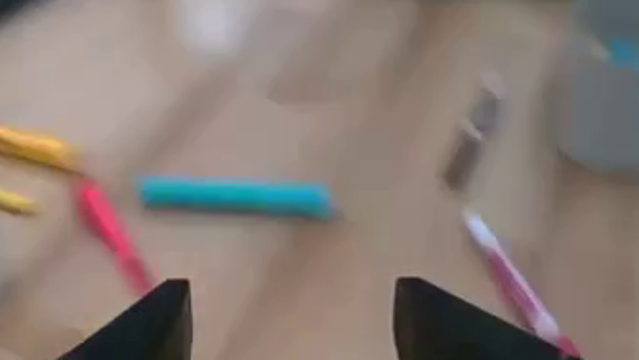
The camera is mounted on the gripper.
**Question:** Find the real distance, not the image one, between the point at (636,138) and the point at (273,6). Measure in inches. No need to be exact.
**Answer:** ~14 inches.

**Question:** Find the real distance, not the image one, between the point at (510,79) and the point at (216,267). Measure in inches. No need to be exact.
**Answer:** ~12 inches.

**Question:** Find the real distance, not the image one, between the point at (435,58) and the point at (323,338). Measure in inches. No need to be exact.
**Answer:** ~12 inches.

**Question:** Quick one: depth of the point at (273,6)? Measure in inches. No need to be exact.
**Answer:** ~24 inches.

